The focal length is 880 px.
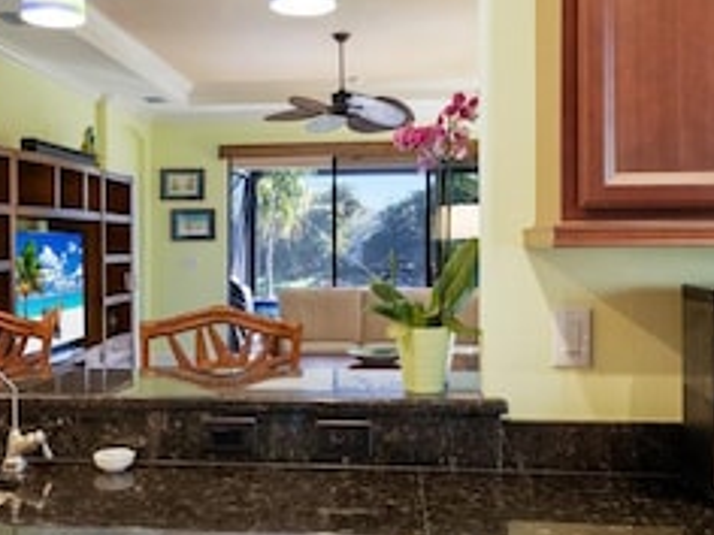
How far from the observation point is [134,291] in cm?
682

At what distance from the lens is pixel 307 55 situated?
5.92m

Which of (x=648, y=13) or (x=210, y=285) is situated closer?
(x=648, y=13)

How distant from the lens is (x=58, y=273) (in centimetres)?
524

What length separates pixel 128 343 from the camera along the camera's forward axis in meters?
6.49

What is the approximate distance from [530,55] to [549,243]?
423 millimetres

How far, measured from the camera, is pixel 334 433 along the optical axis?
1736 millimetres

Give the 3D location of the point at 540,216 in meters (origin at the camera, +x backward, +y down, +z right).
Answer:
(-1.66, -0.10, 0.33)

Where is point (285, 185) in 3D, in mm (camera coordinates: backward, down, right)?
(-8226, -787, -687)

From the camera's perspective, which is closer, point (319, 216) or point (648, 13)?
point (648, 13)

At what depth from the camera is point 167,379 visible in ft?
6.61

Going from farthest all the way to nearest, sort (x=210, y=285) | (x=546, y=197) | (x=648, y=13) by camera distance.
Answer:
(x=210, y=285) > (x=546, y=197) > (x=648, y=13)

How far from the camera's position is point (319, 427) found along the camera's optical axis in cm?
174

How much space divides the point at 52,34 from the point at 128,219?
7.25 feet

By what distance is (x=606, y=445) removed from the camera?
1704 millimetres

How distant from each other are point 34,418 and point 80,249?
411cm

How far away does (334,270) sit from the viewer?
826cm

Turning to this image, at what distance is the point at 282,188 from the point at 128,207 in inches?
76.3

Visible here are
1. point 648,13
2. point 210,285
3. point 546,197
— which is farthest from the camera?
point 210,285

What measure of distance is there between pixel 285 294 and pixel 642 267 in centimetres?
536

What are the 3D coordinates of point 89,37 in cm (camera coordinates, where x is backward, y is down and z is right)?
(-466, -127, -147)

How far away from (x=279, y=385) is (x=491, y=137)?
71 cm
